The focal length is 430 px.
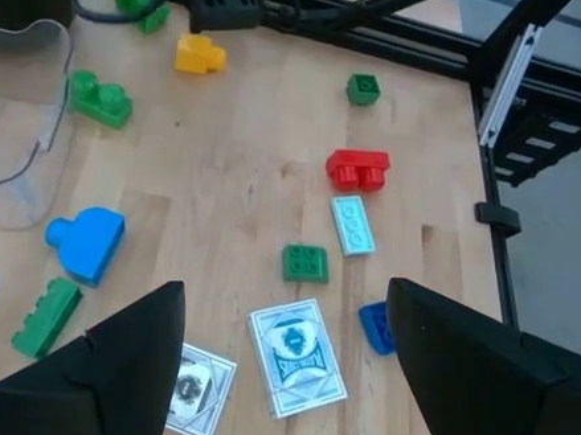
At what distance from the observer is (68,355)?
0.064 meters

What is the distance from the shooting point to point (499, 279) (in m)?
0.502

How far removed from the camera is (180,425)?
324 millimetres

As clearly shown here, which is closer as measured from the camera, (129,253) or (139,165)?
(129,253)

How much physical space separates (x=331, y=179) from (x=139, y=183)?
21.1 cm

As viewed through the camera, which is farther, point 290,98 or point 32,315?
point 290,98

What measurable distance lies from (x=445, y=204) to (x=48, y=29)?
0.458m

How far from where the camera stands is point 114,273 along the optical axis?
37.6 cm

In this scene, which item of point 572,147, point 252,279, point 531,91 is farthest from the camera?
point 572,147

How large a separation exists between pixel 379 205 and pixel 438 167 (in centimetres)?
10.9

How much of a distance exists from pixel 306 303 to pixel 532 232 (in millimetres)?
1578

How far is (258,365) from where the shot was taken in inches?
14.99

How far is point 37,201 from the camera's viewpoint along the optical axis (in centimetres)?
38.2

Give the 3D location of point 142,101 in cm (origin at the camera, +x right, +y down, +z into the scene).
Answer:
(-16.6, -13.0, 46.4)

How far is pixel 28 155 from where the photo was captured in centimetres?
39.8

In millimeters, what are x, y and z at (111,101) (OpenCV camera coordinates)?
(-182, -119, 419)

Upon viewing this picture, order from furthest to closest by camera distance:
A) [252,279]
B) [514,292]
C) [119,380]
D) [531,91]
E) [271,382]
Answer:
[531,91], [514,292], [252,279], [271,382], [119,380]

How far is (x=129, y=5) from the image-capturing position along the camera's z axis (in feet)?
1.632

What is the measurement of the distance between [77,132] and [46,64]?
90mm

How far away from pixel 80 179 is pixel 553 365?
423 mm

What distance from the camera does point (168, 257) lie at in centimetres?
39.8

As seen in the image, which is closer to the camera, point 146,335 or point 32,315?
point 146,335

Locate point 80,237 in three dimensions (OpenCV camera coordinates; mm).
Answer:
(-181, 17, 351)
